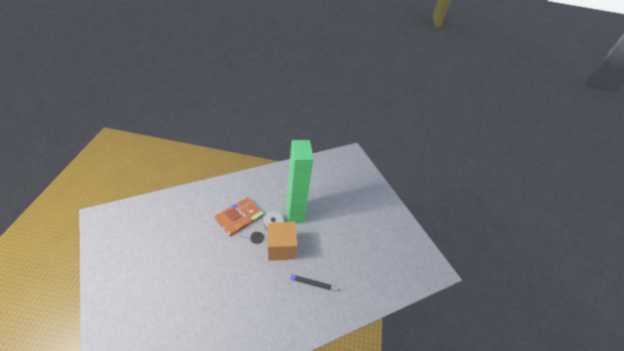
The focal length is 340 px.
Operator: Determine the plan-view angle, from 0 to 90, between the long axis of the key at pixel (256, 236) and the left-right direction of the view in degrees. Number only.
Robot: 8
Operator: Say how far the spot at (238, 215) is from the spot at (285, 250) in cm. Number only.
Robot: 14
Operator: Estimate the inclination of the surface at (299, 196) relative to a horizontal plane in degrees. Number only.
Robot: 90
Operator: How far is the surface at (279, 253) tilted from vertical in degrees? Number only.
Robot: 0
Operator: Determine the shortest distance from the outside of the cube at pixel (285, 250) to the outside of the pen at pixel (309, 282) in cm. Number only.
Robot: 3
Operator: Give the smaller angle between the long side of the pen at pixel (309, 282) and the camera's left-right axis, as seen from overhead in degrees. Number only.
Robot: 13
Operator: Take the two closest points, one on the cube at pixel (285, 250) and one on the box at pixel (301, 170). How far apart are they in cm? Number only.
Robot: 3
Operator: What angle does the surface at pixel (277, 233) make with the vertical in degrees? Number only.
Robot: 90
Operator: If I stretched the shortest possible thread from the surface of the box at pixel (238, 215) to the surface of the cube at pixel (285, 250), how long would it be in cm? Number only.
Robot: 5
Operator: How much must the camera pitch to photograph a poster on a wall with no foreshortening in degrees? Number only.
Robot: 47
